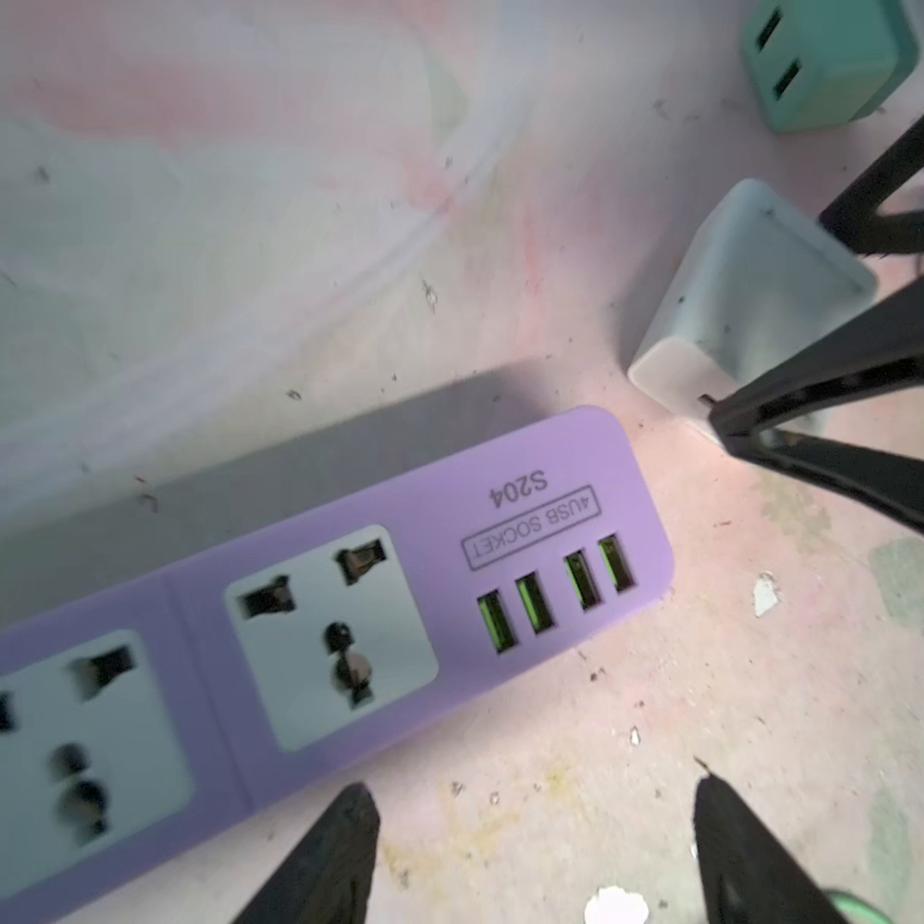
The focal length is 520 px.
> Which way, rightward or leftward in the camera's view, must the white charger block near (768, 283) be slid to knock into the purple power strip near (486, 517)?
leftward
> Which direction, left or right from the camera's perspective, does the white charger block near (768, 283) travel if someone pushes it directly toward the purple power strip?
left
